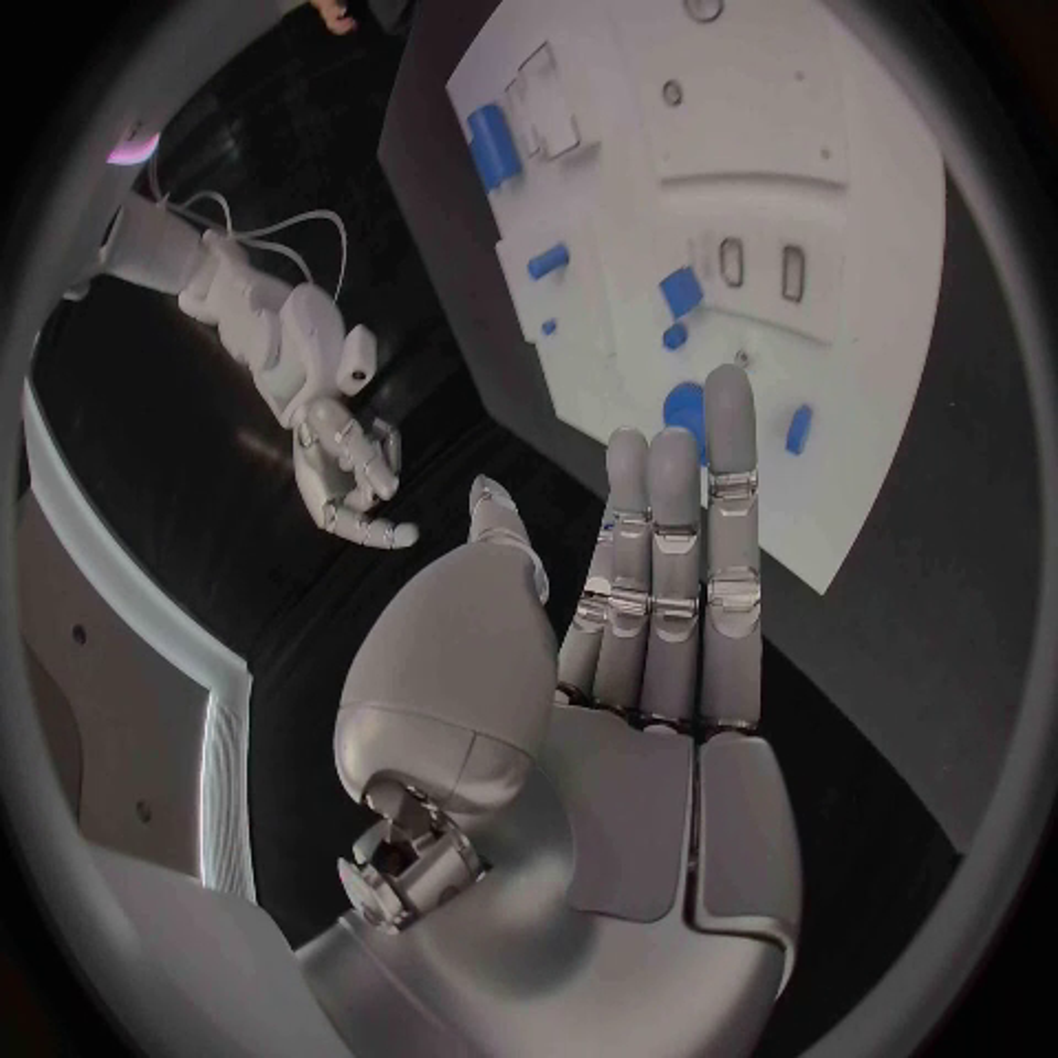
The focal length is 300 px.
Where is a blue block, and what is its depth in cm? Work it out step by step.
Position in the image: (682, 287)
Edges: (672, 272), (691, 310)
Size in pixels = sqrt((691 - 672)^2 + (310 - 272)^2) = 42 px
True size: about 2.4 cm
Distance from the camera = focal length * true size / size in pixels = 300 * 2.4 / 42 = 17.1 cm
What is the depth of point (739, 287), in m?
0.134
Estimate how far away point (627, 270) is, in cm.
20.6
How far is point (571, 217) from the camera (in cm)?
20.0
